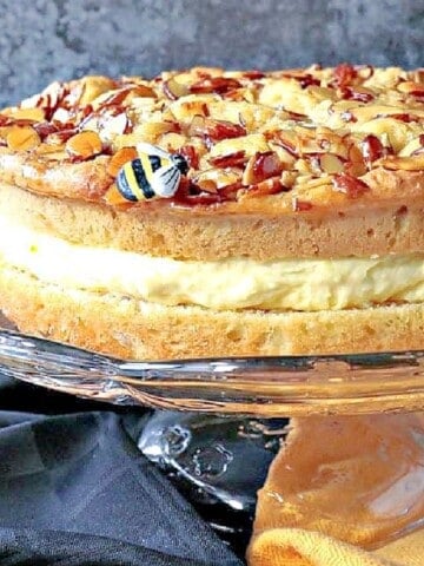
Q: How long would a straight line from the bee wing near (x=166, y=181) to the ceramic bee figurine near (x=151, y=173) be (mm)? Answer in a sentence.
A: That's roughly 7 millimeters.
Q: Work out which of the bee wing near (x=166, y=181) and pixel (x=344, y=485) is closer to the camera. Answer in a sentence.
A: The nearer one is the bee wing near (x=166, y=181).
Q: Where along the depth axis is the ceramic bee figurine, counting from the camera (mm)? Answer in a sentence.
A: I'd estimate 658 millimeters.
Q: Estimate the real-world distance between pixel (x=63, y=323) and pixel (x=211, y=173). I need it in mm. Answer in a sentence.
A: My estimate is 97 millimeters.
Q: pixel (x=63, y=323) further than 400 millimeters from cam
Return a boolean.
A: true
